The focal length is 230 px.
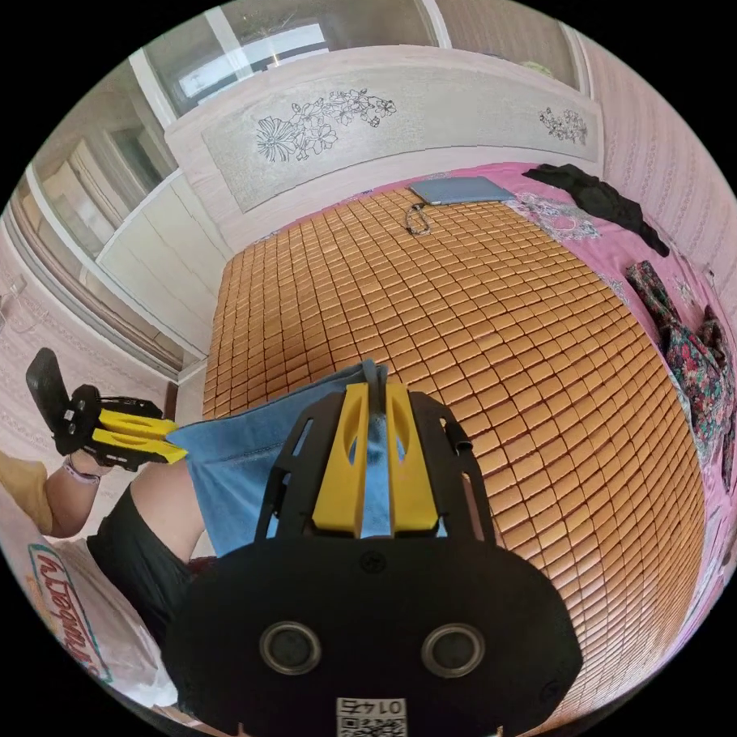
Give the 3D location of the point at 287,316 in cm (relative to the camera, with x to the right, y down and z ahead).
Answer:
(-15.5, -10.2, 42.0)

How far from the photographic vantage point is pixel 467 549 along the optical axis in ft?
0.136

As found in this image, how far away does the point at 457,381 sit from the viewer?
283 millimetres

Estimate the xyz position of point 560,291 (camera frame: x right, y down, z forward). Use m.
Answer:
(0.343, -0.145, 0.311)

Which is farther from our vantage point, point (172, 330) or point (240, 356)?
point (172, 330)

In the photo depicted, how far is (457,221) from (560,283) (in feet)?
0.909

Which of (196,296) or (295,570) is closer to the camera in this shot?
(295,570)

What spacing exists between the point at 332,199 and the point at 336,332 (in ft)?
1.874

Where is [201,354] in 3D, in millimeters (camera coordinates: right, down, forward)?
(-1042, -104, 1204)

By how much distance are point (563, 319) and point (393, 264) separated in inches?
12.81

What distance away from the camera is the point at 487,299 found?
0.334 meters

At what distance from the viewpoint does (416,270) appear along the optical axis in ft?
1.311

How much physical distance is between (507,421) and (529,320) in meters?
0.172

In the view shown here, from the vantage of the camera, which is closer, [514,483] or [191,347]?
[514,483]

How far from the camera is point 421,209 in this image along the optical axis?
51.5cm

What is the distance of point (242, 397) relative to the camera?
353 mm

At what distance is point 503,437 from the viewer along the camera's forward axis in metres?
0.234

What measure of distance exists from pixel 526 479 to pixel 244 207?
94.6 cm

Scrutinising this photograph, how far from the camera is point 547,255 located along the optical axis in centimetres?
35.9

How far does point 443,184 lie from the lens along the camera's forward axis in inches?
22.04

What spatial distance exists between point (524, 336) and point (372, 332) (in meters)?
0.233

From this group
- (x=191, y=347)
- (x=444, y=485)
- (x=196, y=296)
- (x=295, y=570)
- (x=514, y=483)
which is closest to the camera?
(x=295, y=570)

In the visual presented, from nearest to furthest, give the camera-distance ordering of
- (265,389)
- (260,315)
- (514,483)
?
(514,483)
(265,389)
(260,315)
